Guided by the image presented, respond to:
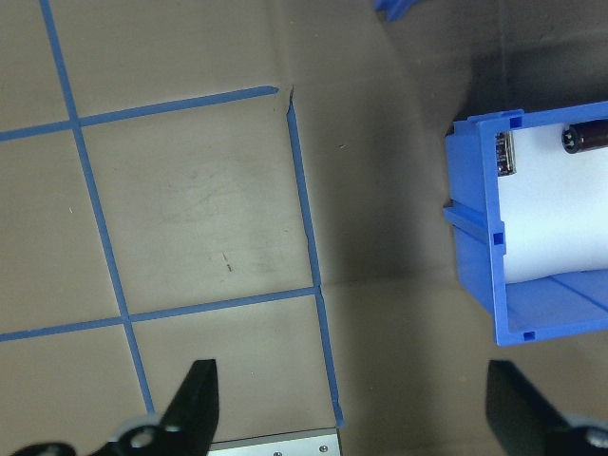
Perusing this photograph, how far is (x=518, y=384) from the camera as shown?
0.12 meters

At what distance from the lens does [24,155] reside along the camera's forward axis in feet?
1.65

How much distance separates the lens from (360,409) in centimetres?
57.1

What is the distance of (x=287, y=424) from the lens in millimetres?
576

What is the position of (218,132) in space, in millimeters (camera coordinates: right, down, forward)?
(-101, -108, 496)

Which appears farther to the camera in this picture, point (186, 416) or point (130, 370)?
point (130, 370)

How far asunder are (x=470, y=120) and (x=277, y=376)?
38.1cm

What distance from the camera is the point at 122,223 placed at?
1.705 feet

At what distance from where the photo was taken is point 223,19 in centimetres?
47.1

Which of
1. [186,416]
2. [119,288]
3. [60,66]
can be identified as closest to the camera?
[186,416]

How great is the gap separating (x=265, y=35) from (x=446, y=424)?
20.71 inches

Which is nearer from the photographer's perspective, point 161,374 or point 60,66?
point 60,66

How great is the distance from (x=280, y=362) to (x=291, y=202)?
0.20 meters

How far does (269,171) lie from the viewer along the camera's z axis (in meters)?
0.51

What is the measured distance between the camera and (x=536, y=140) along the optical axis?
49.1 cm

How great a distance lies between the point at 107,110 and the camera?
492 millimetres

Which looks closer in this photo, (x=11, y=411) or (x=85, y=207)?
(x=85, y=207)

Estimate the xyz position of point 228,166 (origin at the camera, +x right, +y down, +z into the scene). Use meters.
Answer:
(-0.091, -0.071, 0.505)

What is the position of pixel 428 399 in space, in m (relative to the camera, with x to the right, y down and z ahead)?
(0.156, 0.221, 0.567)

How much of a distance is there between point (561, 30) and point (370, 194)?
0.878 ft

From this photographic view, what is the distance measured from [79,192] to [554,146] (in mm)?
545

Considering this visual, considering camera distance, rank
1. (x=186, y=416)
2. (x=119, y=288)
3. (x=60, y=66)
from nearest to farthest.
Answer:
(x=186, y=416) → (x=60, y=66) → (x=119, y=288)

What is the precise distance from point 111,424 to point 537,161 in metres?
0.62
